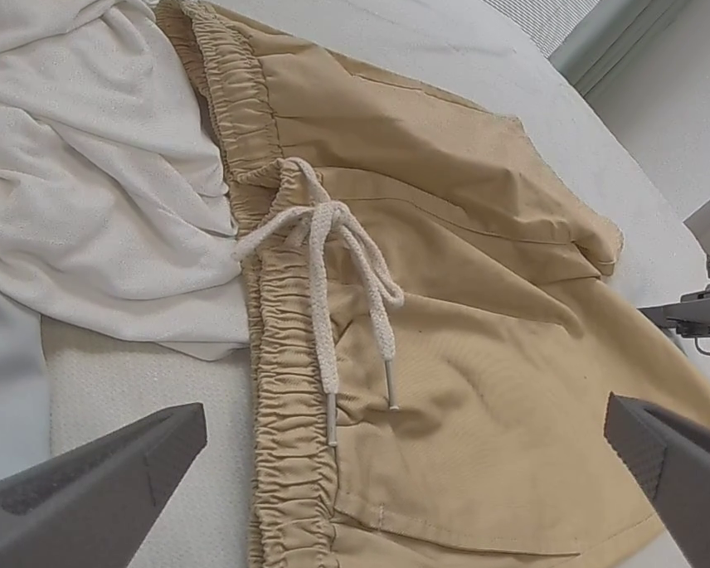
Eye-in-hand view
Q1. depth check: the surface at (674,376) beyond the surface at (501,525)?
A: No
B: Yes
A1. B

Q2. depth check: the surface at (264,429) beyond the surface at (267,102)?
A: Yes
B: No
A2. B

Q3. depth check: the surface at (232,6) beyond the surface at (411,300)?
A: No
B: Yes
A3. B

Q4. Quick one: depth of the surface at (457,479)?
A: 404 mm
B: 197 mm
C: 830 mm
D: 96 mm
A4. B

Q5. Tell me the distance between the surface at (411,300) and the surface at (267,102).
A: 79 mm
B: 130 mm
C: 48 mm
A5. B

